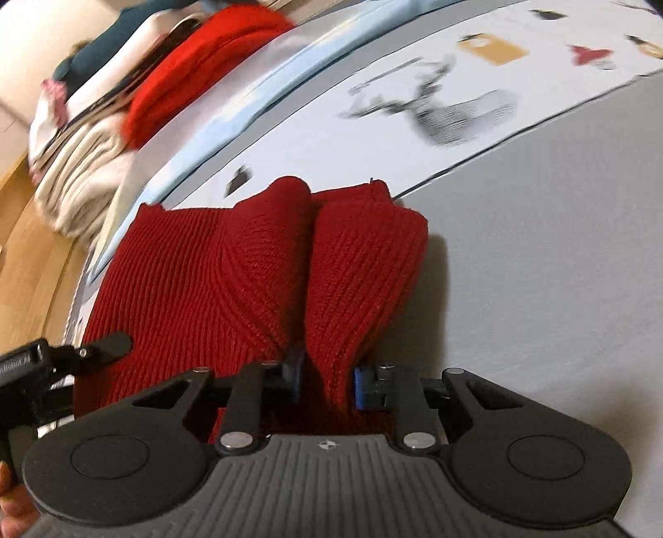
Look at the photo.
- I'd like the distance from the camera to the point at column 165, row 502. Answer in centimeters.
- about 3.6 cm
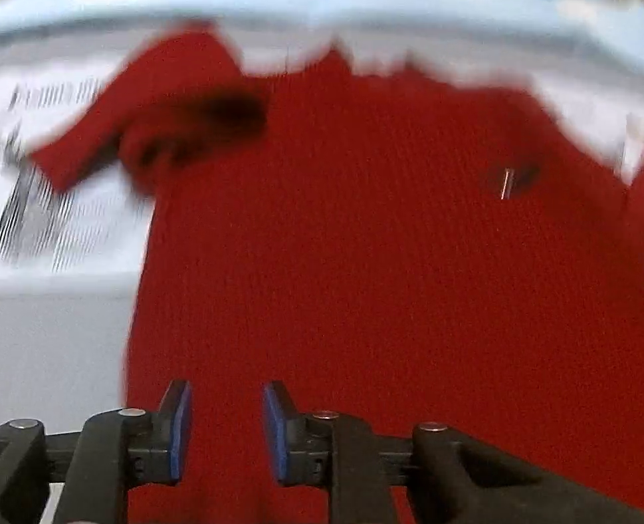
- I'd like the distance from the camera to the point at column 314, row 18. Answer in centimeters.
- about 55.1 cm
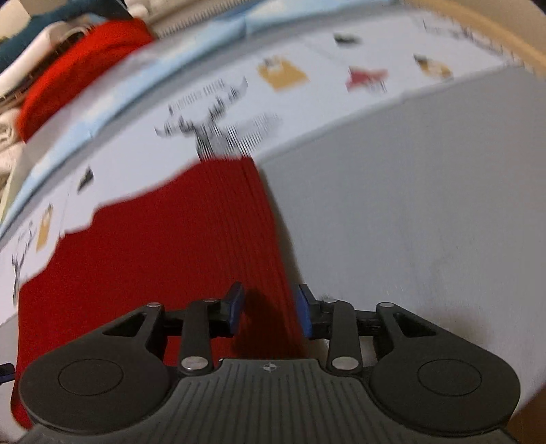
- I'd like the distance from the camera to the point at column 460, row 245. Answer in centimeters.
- about 17.6 cm
